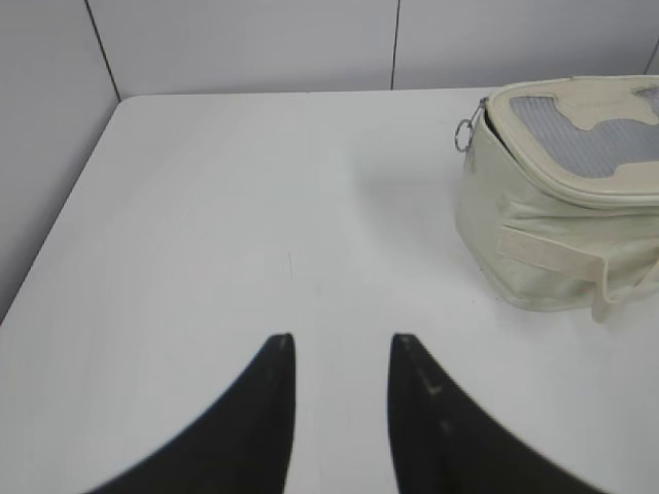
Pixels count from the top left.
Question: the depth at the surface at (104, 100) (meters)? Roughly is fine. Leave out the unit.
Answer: 0.70

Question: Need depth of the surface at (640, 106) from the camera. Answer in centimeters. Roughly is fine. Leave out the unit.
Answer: 42

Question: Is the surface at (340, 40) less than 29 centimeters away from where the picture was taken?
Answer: no

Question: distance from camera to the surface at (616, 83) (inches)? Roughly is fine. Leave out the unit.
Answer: 18

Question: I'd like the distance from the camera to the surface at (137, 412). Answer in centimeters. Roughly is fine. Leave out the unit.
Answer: 38

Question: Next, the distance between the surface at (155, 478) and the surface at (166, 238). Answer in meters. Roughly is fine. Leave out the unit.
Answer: 0.48

